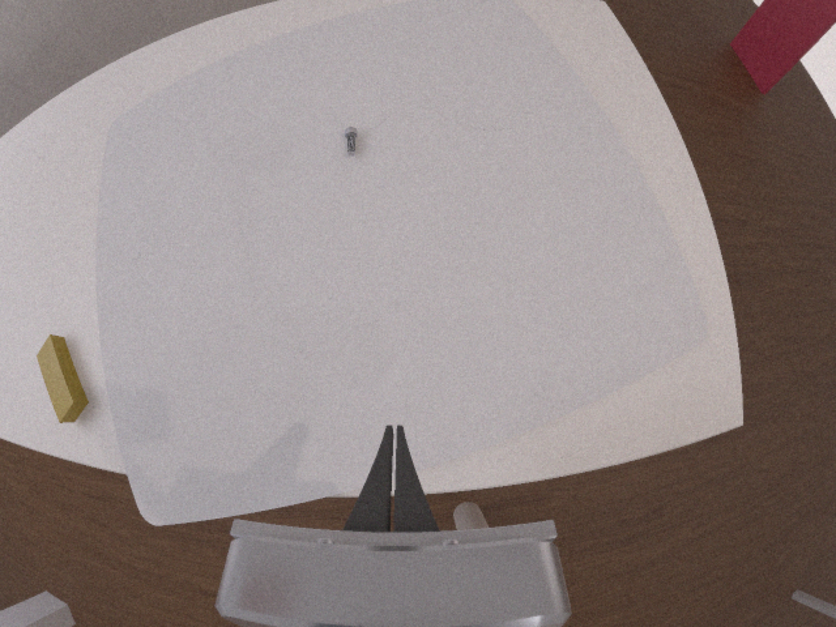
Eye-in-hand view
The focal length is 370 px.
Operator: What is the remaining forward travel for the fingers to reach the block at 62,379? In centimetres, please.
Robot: I'd say 5.8 cm.
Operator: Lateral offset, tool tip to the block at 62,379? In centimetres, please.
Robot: Just about 30.2 cm to the left.
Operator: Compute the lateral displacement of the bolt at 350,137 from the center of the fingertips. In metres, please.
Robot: Approximately 0.039 m to the left.
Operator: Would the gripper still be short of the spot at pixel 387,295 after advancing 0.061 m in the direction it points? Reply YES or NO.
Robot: YES
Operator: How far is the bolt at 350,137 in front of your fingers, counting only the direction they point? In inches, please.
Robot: About 7.6 in along the axis.
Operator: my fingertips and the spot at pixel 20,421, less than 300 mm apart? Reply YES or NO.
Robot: NO
